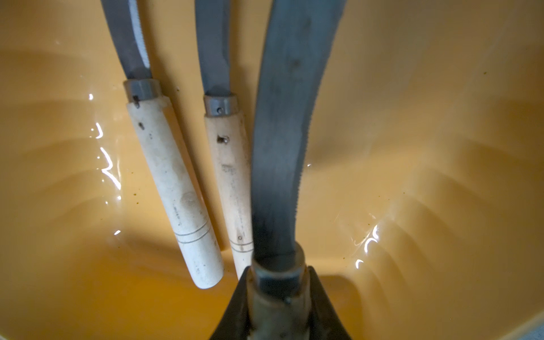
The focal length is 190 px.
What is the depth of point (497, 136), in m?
0.09
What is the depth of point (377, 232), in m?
0.15
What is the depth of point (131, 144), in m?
0.13
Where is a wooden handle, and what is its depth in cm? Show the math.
Position in the image: (182, 202)
Endpoints: (147, 100), (209, 287)
Span in the image = √((209 - 147)² + (287 - 100)²) = 197 px
Physical span ≈ 12.8 cm
Depth = focal length · physical span / span in the image = 190 · 12.8 / 197 = 12.3 cm
